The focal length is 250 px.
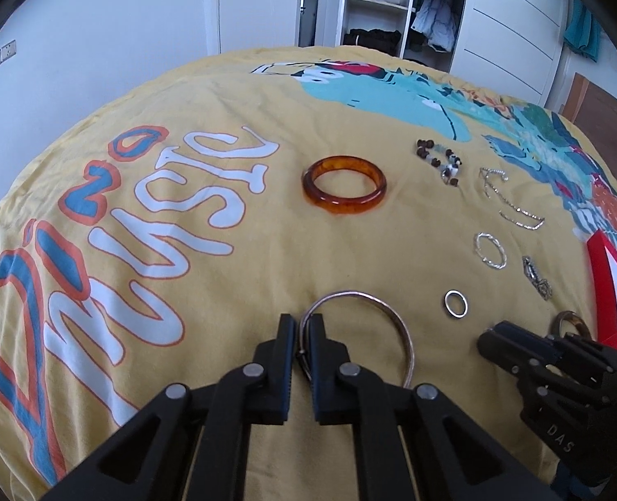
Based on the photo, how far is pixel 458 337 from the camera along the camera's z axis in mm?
132

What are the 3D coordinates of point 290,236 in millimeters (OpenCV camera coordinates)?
(-12, -9, 167)

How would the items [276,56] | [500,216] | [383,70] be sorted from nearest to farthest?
[500,216] < [383,70] < [276,56]

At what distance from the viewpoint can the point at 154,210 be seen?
168 millimetres

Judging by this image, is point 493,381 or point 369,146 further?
point 369,146

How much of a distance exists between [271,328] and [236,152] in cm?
17.7

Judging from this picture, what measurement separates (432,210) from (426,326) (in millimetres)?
113

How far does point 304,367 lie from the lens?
11.2cm

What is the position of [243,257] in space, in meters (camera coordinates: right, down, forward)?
(-0.040, 0.004, 0.153)

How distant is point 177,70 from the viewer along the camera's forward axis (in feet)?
1.867

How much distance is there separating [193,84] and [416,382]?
57.5cm

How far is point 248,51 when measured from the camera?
714 millimetres

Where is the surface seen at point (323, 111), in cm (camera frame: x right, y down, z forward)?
(2.2, -19.0, 30.6)

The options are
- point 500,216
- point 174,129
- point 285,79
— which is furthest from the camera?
point 285,79

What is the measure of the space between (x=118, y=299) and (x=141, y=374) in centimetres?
5.0

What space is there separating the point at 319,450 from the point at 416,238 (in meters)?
0.156

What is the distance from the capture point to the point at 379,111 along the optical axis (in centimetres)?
32.8

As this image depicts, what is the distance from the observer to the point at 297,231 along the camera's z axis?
171 millimetres

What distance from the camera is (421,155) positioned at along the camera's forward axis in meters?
0.252

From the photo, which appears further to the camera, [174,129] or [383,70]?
[383,70]

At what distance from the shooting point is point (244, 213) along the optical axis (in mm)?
177

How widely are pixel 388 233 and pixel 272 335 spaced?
0.111m

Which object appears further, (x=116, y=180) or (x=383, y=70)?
(x=383, y=70)
